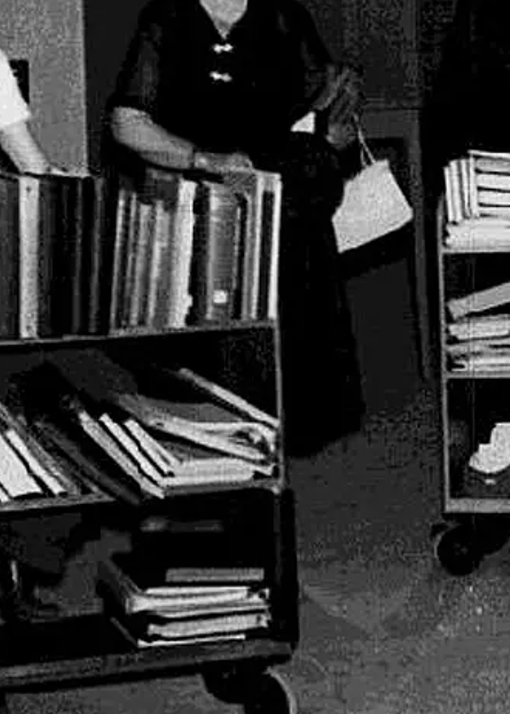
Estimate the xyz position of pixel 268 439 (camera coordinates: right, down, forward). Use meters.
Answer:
(0.03, 0.17, 3.98)

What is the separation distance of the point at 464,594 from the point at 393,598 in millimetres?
206

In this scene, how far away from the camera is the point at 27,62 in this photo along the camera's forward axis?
624 centimetres

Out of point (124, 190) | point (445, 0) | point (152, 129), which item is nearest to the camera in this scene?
point (124, 190)

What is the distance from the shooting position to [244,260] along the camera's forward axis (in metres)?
3.98

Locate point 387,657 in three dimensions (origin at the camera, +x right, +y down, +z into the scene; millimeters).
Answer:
(307, 699, 4569)

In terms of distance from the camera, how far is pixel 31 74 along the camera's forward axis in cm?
635

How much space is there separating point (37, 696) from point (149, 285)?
1.03 m

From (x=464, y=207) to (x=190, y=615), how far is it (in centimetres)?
172

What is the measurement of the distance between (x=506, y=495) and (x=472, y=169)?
0.93 m

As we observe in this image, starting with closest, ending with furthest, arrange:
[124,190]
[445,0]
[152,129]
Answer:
[124,190] → [152,129] → [445,0]

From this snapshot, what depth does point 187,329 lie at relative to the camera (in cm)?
394

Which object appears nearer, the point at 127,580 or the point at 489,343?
the point at 127,580

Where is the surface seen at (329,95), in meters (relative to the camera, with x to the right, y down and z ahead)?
(0.20, -0.70, 5.21)

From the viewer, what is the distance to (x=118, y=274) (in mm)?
3908

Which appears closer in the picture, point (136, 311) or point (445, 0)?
point (136, 311)

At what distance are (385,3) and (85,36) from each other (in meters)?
1.50

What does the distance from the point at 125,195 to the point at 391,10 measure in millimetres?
3768

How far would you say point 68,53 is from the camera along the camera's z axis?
639cm

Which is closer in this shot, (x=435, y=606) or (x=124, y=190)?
(x=124, y=190)

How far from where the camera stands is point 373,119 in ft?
25.0

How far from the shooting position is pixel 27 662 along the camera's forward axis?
3888mm

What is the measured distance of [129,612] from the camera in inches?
157
